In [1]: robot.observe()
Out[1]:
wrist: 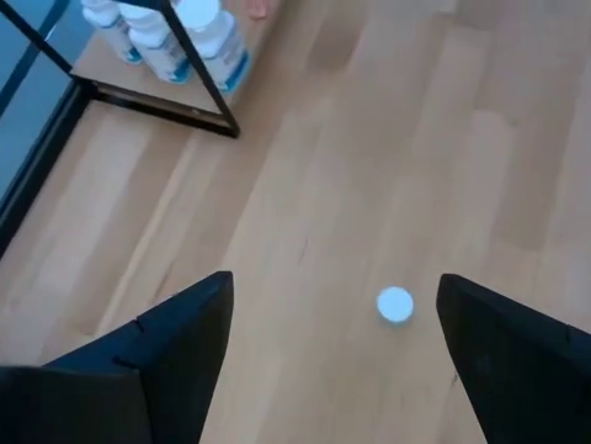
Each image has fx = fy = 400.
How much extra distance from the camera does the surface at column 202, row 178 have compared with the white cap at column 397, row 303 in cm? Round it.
13 cm
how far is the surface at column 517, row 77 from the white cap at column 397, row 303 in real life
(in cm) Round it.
29 cm
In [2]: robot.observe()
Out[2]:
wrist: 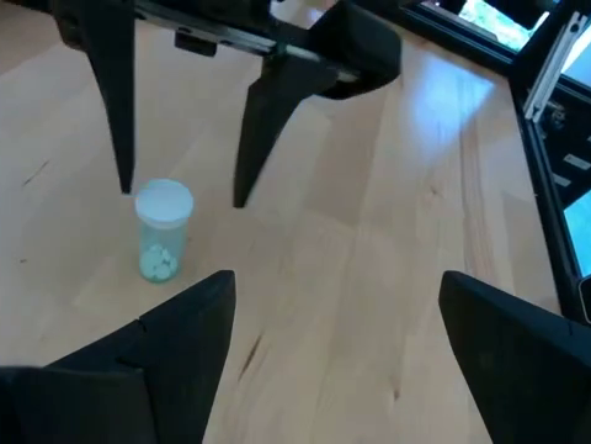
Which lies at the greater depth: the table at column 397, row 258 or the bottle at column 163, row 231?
the table
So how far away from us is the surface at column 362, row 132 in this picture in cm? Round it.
39 cm
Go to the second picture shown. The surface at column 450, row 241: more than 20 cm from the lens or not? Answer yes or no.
yes
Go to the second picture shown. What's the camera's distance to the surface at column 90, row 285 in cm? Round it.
22 cm
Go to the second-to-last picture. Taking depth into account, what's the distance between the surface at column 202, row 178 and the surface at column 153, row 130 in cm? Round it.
9 cm
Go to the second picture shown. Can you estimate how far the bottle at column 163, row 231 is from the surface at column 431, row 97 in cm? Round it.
41 cm
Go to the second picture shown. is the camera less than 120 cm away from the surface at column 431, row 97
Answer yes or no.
yes
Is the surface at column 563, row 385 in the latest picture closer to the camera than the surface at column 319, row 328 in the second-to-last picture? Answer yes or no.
yes
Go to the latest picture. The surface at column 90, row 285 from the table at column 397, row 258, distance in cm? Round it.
21 cm
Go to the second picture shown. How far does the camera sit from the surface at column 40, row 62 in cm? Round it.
31 cm
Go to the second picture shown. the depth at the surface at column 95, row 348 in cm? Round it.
7 cm
